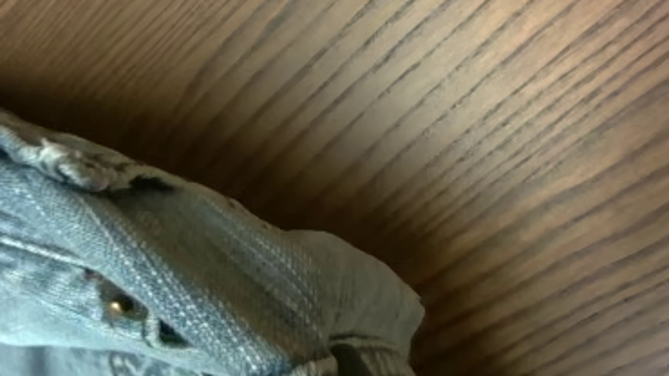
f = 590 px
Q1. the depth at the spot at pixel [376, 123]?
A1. 8.8 in

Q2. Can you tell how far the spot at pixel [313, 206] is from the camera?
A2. 9.2 in

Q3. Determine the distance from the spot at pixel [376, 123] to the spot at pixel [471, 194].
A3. 1.7 in

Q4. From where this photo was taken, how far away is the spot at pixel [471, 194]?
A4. 8.5 in

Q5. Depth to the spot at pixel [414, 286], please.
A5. 8.9 in

